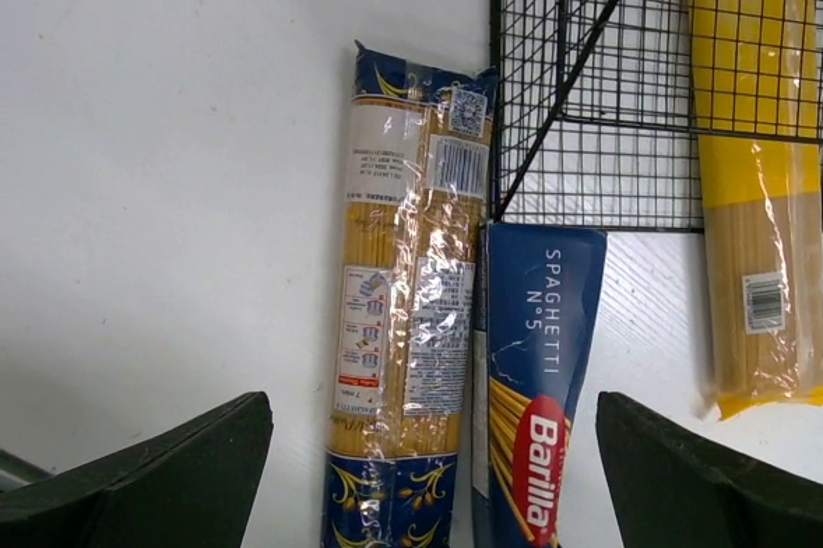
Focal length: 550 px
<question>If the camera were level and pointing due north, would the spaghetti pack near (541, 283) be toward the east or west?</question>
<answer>East</answer>
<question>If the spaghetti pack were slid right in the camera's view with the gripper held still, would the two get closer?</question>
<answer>No</answer>
